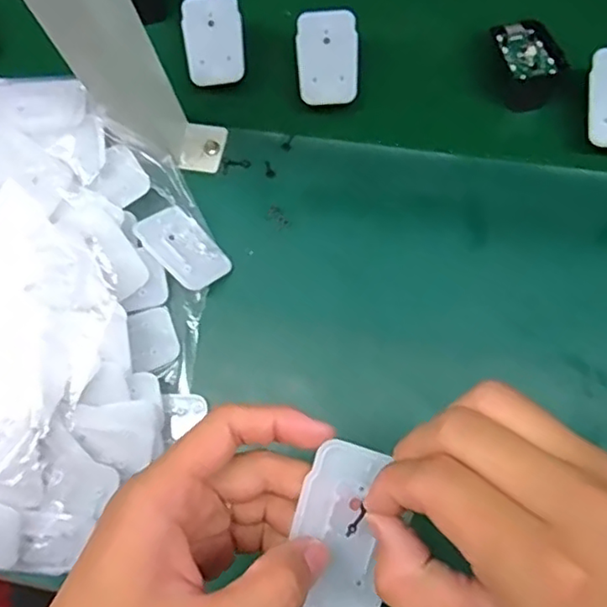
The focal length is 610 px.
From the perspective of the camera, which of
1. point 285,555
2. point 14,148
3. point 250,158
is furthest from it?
point 250,158

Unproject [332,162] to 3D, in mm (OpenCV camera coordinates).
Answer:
(21, -106, 459)

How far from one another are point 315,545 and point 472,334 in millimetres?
219

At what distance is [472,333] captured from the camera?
41.2cm

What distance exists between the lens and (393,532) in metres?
0.222

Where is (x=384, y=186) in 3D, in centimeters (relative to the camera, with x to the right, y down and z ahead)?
(5.9, -8.5, 44.5)

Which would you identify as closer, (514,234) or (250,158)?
(514,234)

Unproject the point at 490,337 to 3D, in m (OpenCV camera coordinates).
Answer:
(0.125, 0.023, 0.410)

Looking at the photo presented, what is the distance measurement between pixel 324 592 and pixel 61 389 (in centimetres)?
22.2

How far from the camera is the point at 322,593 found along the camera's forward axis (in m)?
0.244

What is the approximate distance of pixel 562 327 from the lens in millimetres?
411

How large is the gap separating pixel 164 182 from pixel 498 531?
338 mm

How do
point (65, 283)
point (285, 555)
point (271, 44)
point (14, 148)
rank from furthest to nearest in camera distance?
point (271, 44) > point (14, 148) > point (65, 283) > point (285, 555)

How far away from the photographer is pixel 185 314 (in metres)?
0.439

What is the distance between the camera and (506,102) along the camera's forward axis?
48.3 cm

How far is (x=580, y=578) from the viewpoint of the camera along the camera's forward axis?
16.8cm

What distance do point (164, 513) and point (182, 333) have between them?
0.738 ft

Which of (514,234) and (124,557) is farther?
(514,234)

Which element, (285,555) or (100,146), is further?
(100,146)

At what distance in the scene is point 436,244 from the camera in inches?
16.86

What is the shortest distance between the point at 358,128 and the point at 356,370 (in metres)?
0.199

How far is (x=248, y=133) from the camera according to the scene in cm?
48.1

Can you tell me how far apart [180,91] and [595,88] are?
1.016 ft
